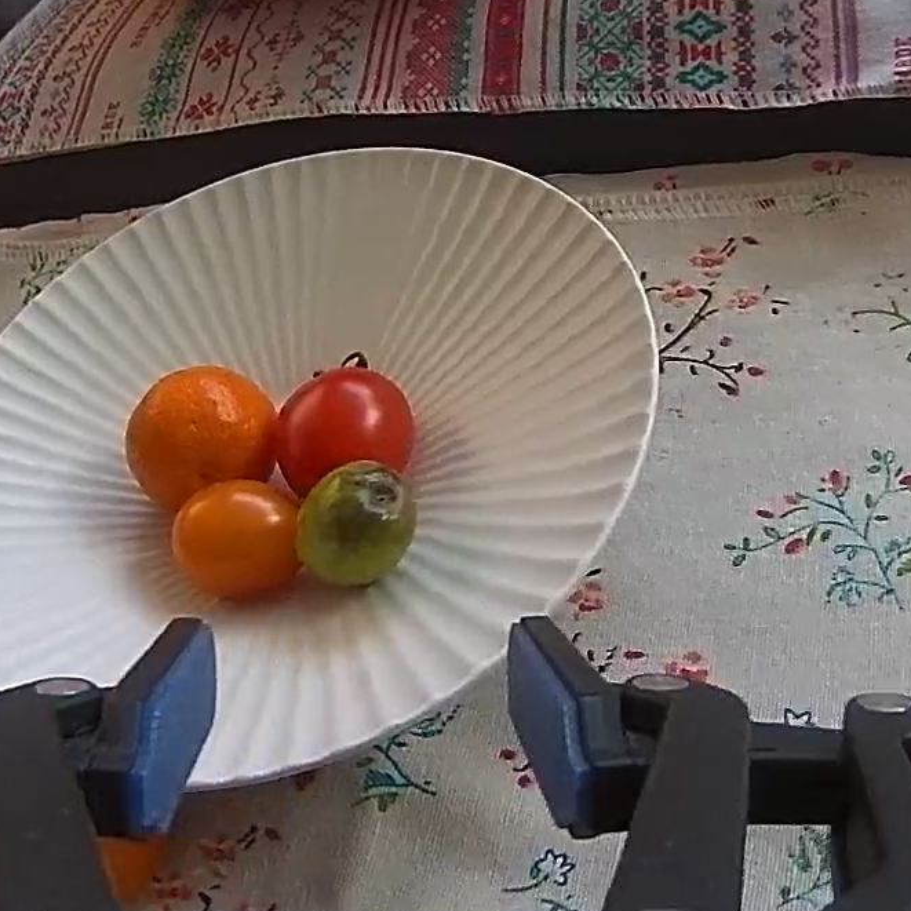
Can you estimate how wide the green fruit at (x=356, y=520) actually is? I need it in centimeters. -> ~2.8 cm
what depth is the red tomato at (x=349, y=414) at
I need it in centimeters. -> ~26.5 cm
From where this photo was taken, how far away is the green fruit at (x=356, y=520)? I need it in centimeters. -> ~23.9 cm
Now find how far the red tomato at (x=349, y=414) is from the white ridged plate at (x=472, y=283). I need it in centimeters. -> ~5.9 cm
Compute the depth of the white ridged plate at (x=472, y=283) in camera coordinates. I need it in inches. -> ~11.6 in
